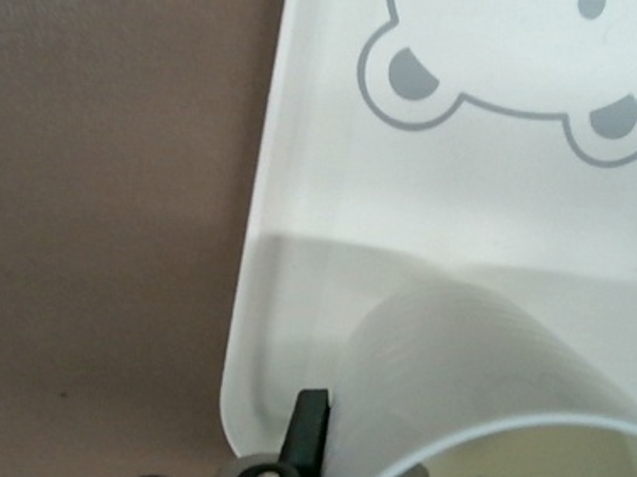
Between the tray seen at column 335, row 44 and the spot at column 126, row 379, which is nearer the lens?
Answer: That would be the tray seen at column 335, row 44.
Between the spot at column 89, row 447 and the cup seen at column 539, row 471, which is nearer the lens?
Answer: That would be the cup seen at column 539, row 471.
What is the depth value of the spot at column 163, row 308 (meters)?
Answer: 0.206 m, roughly.
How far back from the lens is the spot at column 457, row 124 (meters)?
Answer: It's 0.188 m away.
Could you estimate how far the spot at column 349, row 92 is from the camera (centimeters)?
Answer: The depth is 18.5 cm.
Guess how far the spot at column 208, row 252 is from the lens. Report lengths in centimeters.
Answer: Its depth is about 20.2 cm.
